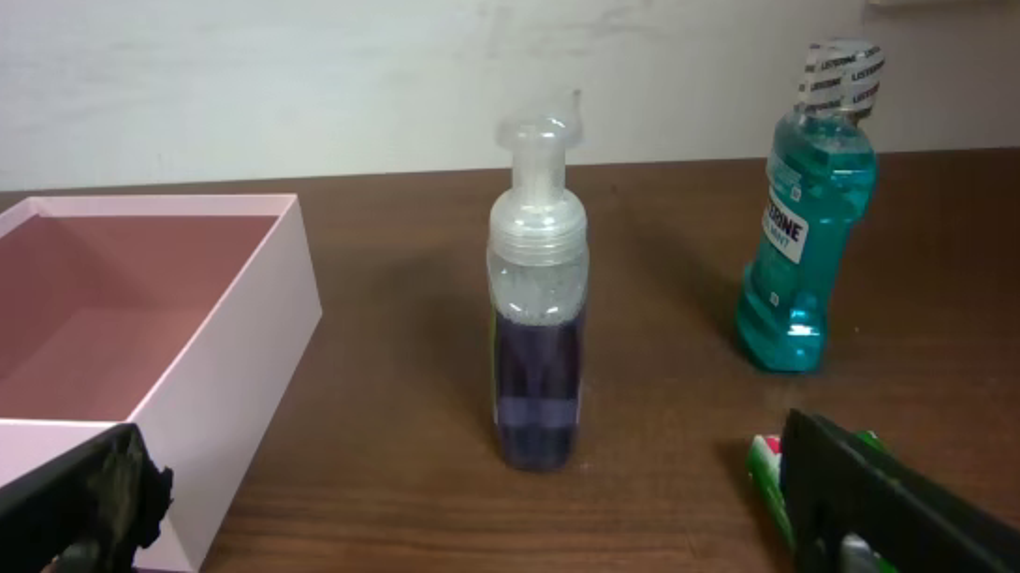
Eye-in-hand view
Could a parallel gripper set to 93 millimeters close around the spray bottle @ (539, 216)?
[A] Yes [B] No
A
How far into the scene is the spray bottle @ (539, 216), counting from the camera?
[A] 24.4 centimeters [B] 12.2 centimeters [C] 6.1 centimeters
A
